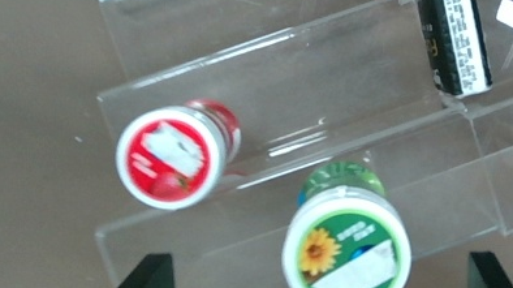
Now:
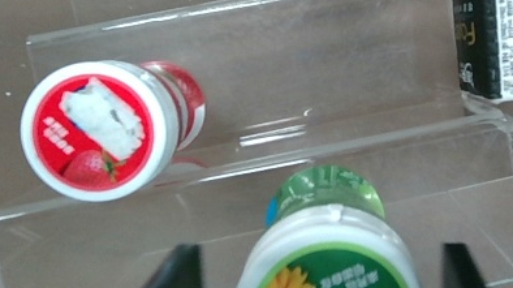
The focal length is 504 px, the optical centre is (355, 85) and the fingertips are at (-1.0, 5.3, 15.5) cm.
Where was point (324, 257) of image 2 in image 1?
[337, 219]
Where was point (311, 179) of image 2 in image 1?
[327, 172]
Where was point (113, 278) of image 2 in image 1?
[194, 264]
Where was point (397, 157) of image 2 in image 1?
[389, 148]
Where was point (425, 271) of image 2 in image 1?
[421, 232]
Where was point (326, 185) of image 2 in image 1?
[337, 176]
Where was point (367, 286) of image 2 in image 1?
[368, 235]
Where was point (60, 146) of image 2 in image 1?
[147, 173]
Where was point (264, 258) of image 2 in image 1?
[299, 226]
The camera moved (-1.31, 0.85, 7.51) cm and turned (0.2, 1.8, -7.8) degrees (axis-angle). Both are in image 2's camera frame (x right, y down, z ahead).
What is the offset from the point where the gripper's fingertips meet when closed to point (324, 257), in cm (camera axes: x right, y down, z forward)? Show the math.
Match in image 1: (337, 219)
Lens distortion: small
Without the rotation = (337, 219) rotated by (-0.2, -1.8, 7.8) degrees = (303, 216)
Parallax in y = 216 − 257 = -41 px
Pixels from centre = 216 − 85 = 131 px
Depth = (focal length × move down − pixels from centre × move ahead) ÷ parallax = (504 × 0.85 − 131 × 7.51) ÷ (-41) = (428.4 − 983.81) ÷ (-41) = -555.41 ÷ (-41) = 13.5 cm
Right of the camera = (x − centre x) × depth ÷ focal length = (324 − 355) × 13.5 ÷ 504 = -0.8 cm
Down from the camera = (y − centre y) × depth ÷ focal length = (257 − 85) × 13.5 ÷ 504 = 4.6 cm
From the fingertips = (right, down, depth) − fingertips = (-0.8, 4.6, 13.5) − (-1.0, 5.3, 15.5) = (0.2, -0.7, -2.0) cm
Would closing now pinch that exact spot? yes
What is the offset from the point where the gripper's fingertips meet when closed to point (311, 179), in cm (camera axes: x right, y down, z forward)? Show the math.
Match in image 1: (327, 172)
Lens distortion: small
Without the rotation = (327, 172) rotated by (-0.2, -1.8, 7.8) degrees = (299, 168)
Parallax in x = 299 − 311 = -12 px
Pixels from centre = 299 − 355 = -56 px
Depth = (focal length × move right − pixels from centre × move ahead) ÷ parallax = (504 × (-1.31) − (-56) × 7.51) ÷ (-12) = (-660.24 − (-420.56)) ÷ (-12) = -239.68 ÷ (-12) = 20.0 cm
Right of the camera = (x − centre x) × depth ÷ focal length = (311 − 355) × 20.0 ÷ 504 = -1.7 cm
Down from the camera = (y − centre y) × depth ÷ focal length = (179 − 85) × 20.0 ÷ 504 = 3.7 cm
From the fingertips = (right, down, depth) − fingertips = (-1.7, 3.7, 20.0) − (-1.0, 5.3, 15.5) = (-0.7, -1.6, 4.5) cm
Would closing now pinch that exact spot? no
